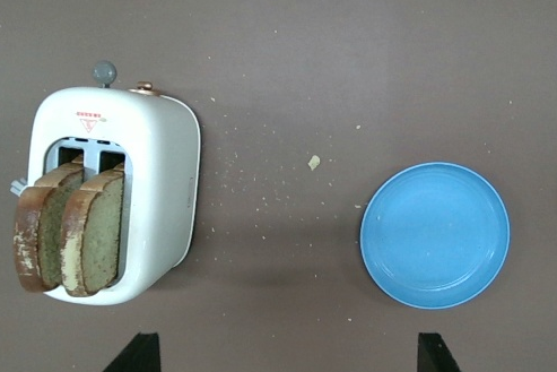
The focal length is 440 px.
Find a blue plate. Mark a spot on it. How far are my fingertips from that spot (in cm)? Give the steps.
Where the fingertips would meet: pixel (290, 342), depth ≈ 16.4 cm
Blue plate: pixel (435, 225), depth ≈ 59.6 cm
Ahead = object depth − fingertip depth = 59.6 − 16.4 = 43.2 cm
Right of the fingertips ≈ 17.1 cm
Down from the fingertips ≈ 0.4 cm
Straight-line distance = √(ahead² + right² + down²) = √(43.2² + 17.1² + 0.4²) = 46.5 cm
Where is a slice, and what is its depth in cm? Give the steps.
Pixel: (41, 202)
Edge pixels: (28, 289), (55, 169)
Apparent span = √((55 − 28)² + (289 − 169)²) = 123 px
True span ≈ 10.9 cm
Depth = focal length × true span ÷ apparent span = 440 × 10.9 ÷ 123 = 39.0 cm
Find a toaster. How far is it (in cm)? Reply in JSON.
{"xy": [141, 129], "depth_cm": 42.9}
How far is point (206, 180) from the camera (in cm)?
59.4
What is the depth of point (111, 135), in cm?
42.8
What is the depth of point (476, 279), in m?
0.595
